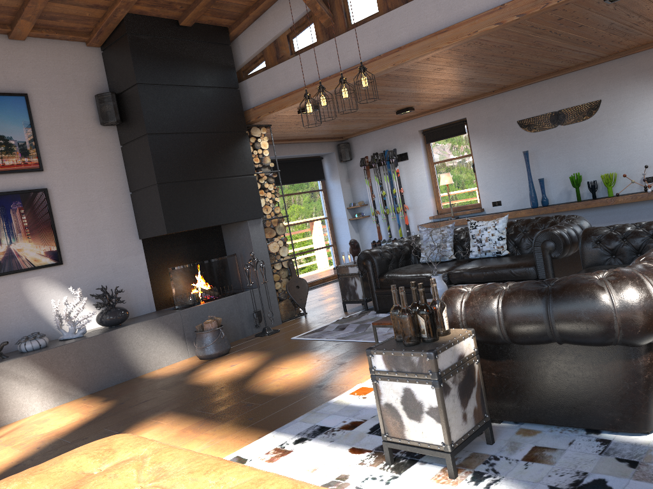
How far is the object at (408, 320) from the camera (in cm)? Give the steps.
Opposite edges: (402, 286), (411, 345)
Actual span ≈ 29.1 cm
Apparent span = √((411 - 402)² + (345 - 286)²) = 60 px
Focal length ≈ 570 px
Distance from the camera = focal length × actual span / apparent span = 570 × 29.1 / 60 = 276.4 cm
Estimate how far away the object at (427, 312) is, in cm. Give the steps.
Opposite edges: (421, 283), (430, 342)
Actual span ≈ 29.2 cm
Apparent span = √((430 - 421)² + (342 - 283)²) = 60 px
Distance from the camera = focal length × actual span / apparent span = 570 × 29.2 / 60 = 277.4 cm
